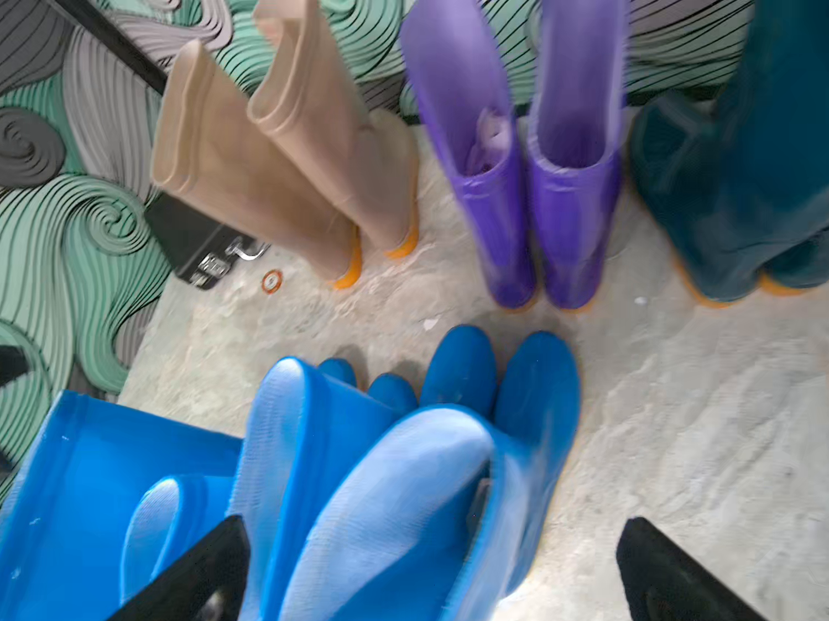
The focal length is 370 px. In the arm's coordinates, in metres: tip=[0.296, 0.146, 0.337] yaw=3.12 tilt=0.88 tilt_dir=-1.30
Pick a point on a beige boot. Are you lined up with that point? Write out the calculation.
Beige boot: at (221, 167)
Spot straight below the gripper: (535, 498)
Gap right in the image ≈ -0.242 m
Gap up in the image ≈ 0.269 m
Image right, in the arm's axes = (cos(yaw), sin(yaw)) = (cos(3.12), sin(3.12)) = (-1.000, 0.022)
Image up, in the arm's axes = (-sin(yaw), cos(yaw)) = (-0.022, -1.000)
Move = gap right · image right + gap up · image up = -0.242 · (-1.000, 0.022) + 0.269 · (-0.022, -1.000) = (0.236, -0.274) m
Target = tip + move = (0.296, 0.146) + (0.236, -0.274) = (0.532, -0.128) m
Length of the move = √(0.236² + (-0.274)²) = 0.362 m
Lined up (within 0.02 m)? 0.362 ≥ 0.02, so no
